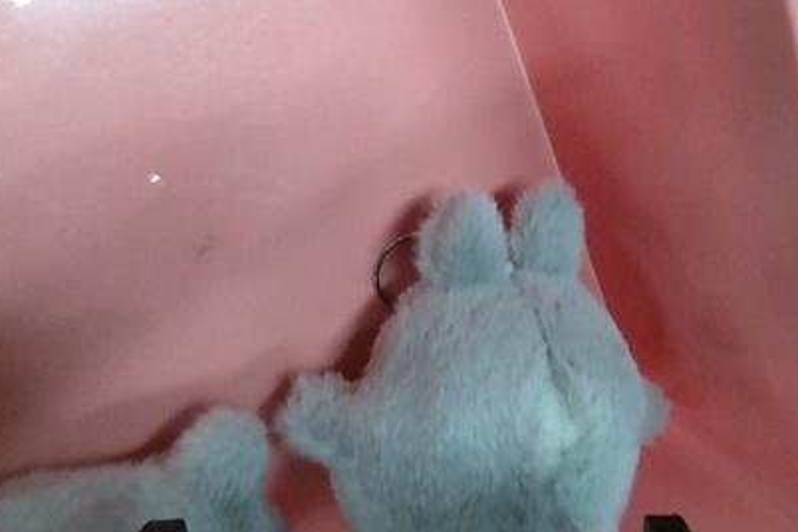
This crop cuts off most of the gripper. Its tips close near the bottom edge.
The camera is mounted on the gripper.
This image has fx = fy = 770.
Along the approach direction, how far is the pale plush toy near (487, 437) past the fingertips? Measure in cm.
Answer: 1.9 centimeters more.
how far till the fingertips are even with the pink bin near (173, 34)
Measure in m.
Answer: Estimated 0.037 meters.
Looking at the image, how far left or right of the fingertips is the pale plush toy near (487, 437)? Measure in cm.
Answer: Approximately 1.6 centimeters right.
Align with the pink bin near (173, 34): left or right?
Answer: The pink bin near (173, 34)? left.
